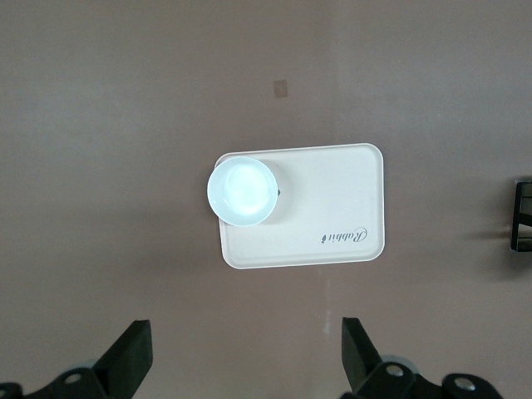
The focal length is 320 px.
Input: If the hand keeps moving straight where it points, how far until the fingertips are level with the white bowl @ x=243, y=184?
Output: 42 cm.
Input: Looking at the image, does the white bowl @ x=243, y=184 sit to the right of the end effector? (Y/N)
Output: N.
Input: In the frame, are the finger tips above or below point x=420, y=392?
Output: Above.
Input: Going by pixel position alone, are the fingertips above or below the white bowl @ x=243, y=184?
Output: Below.
